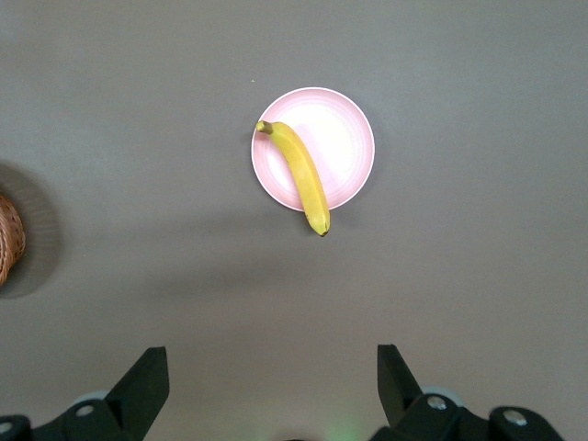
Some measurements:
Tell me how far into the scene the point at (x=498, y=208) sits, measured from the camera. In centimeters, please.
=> 60.4 centimeters.
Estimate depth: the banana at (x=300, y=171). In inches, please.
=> I'd say 21.6 inches.
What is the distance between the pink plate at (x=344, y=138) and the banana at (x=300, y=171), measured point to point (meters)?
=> 0.097 meters or so.
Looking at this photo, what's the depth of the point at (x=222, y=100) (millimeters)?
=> The point at (x=222, y=100) sits about 580 millimeters away.
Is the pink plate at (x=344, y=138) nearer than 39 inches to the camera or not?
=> Yes.
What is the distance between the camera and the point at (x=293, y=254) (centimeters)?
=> Looks like 62.6 centimeters.
